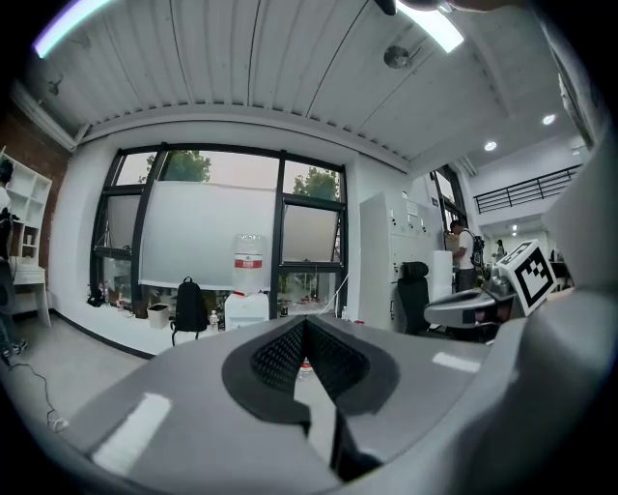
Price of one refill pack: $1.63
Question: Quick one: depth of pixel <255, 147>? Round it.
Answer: 1.7 metres

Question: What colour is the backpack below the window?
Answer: Black.

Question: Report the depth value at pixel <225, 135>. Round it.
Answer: 1.4 metres

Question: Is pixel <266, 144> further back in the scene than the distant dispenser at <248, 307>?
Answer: yes

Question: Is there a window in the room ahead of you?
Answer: Yes, there is.

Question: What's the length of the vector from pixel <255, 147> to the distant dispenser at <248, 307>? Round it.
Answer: 2.0 metres

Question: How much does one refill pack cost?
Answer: One refill pack costs $1.63.

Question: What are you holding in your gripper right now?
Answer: I can't see my gripper clearly holding anything.

